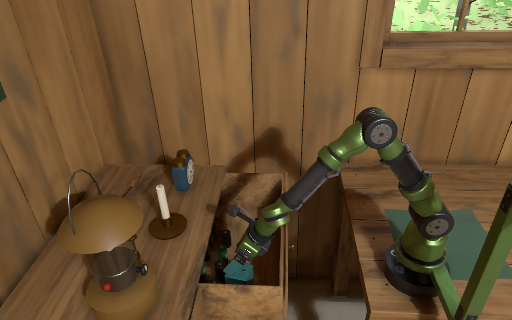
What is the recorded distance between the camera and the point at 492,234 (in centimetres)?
68.9

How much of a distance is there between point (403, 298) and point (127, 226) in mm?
738

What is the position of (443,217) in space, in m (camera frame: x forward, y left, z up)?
(0.892, -0.452, -0.138)

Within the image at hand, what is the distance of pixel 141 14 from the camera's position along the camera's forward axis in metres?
1.313

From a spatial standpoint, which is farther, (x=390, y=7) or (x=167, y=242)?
(x=390, y=7)

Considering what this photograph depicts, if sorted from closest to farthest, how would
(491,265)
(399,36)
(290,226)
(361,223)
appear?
(491,265)
(361,223)
(399,36)
(290,226)

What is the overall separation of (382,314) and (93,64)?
1233 mm

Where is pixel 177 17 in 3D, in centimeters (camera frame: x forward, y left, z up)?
(131.0, 27.8, 50.4)

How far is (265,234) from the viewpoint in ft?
3.022

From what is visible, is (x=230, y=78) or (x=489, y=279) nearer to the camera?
(x=489, y=279)

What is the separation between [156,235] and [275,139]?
67.3 cm

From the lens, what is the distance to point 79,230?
0.701 meters

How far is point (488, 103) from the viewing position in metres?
1.397

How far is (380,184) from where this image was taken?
4.679 feet

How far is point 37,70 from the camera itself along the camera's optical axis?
1029 mm

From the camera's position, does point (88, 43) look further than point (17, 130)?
Yes

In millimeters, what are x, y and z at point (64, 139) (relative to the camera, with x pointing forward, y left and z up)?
(1160, 600, 64)

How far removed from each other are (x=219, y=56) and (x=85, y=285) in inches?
34.56

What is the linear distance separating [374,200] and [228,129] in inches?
25.11

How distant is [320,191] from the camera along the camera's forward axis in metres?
1.668

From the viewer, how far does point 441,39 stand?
1333 mm

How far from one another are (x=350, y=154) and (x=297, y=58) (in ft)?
2.152

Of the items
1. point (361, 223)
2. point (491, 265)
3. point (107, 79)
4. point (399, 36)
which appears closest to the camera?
point (491, 265)
